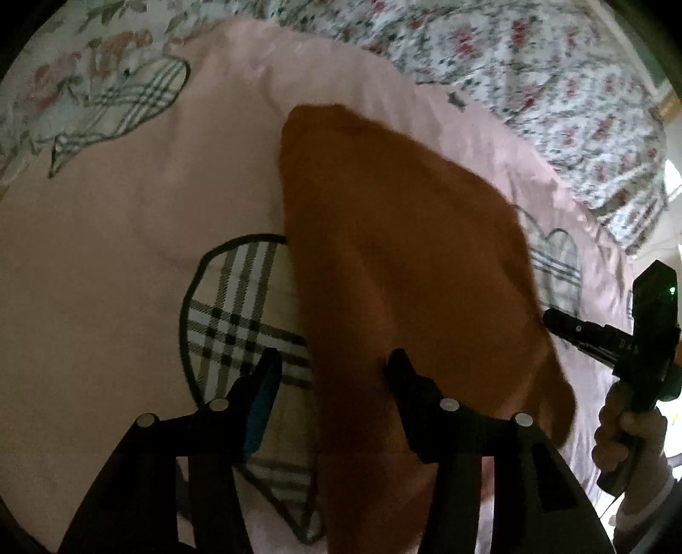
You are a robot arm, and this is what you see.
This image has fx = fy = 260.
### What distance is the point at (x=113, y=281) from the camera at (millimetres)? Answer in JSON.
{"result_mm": 128}

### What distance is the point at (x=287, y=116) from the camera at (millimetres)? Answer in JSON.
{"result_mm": 208}

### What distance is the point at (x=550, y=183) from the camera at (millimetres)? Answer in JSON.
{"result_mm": 362}

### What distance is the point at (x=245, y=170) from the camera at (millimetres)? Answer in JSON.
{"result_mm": 183}

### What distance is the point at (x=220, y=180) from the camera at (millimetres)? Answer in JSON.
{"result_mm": 175}

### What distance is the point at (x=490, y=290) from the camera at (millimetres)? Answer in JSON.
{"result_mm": 176}

